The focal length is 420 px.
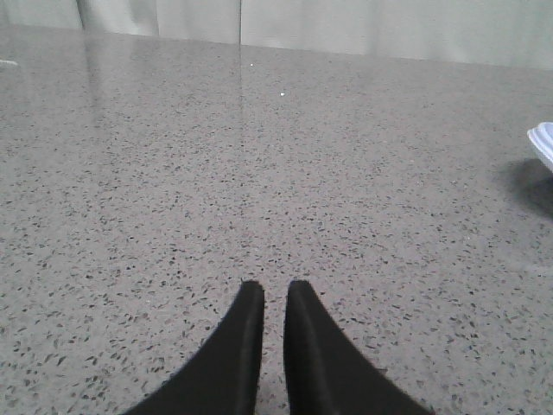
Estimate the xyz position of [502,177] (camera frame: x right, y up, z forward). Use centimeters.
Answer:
(15.8, 0.9, 30.1)

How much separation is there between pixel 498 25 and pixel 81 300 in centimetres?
57.3

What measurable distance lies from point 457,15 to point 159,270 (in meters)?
0.517

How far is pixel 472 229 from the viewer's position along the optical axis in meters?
0.247

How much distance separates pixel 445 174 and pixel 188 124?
0.203m

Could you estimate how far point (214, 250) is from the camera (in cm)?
22.0

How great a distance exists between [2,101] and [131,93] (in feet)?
0.355

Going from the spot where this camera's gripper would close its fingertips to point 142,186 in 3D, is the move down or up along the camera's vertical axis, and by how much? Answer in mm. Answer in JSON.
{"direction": "up", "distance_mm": 36}

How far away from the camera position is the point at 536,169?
12.41 inches

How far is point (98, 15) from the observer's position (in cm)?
61.2

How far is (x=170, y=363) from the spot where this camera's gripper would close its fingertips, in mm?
70

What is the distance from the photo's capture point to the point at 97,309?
18.3 cm

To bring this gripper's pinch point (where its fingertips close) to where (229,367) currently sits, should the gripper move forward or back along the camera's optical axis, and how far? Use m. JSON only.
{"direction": "back", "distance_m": 0.044}

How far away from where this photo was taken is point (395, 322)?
0.610 feet

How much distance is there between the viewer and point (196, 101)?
0.402 m

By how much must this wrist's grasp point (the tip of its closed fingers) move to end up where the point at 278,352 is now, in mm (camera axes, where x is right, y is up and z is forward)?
(1, -31, 54)

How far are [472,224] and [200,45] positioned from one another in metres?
0.455

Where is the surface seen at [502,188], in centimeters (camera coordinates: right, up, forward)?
(15.1, 0.1, 28.8)

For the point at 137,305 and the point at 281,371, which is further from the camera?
the point at 137,305

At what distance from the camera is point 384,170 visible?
30.3 cm

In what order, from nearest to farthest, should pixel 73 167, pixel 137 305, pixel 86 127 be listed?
pixel 137 305, pixel 73 167, pixel 86 127

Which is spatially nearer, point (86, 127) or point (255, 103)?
point (86, 127)

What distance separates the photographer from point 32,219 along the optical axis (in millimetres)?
234

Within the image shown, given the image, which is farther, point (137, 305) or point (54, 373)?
point (137, 305)

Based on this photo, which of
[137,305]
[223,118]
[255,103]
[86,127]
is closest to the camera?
[137,305]

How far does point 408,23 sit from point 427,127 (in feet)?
0.821

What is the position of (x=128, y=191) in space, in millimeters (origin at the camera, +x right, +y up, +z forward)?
(-91, -1, 263)
